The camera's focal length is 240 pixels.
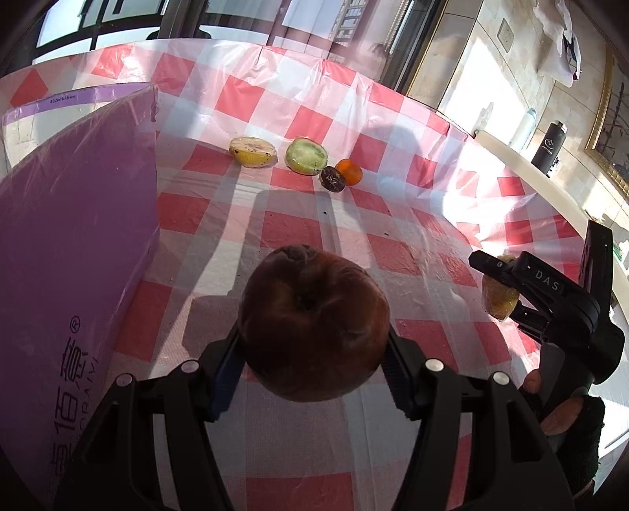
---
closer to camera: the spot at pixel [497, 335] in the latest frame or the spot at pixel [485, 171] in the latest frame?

The spot at pixel [497, 335] in the latest frame.

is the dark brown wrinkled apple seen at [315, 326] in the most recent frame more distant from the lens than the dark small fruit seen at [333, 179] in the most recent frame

No.

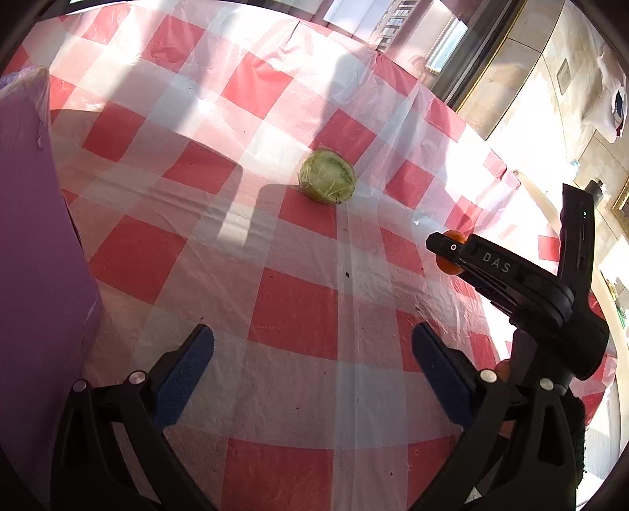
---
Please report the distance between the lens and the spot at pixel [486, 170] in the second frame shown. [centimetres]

About 26.2 centimetres.

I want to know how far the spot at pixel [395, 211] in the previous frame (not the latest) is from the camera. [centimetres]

About 33.8 centimetres.

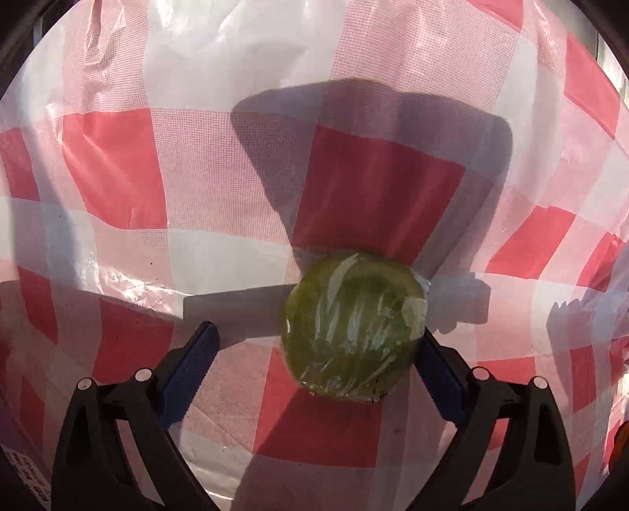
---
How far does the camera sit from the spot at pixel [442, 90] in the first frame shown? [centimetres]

About 40.1 centimetres.

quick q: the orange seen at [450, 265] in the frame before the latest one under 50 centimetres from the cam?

Yes.

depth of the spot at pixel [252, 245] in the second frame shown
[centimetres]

About 17.0 centimetres.

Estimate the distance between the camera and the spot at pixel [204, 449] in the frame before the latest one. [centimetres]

About 7.6 centimetres.

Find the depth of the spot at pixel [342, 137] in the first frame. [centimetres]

About 33.4 centimetres.

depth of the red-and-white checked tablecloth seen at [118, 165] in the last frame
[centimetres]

About 6.6 centimetres.

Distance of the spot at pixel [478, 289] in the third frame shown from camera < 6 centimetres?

No.

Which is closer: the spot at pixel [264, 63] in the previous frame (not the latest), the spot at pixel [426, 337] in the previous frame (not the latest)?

The spot at pixel [426, 337] in the previous frame (not the latest).

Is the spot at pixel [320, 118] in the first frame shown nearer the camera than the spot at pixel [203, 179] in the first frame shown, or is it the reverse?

The spot at pixel [203, 179] in the first frame shown.

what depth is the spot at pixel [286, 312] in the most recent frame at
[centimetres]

About 9.3 centimetres.

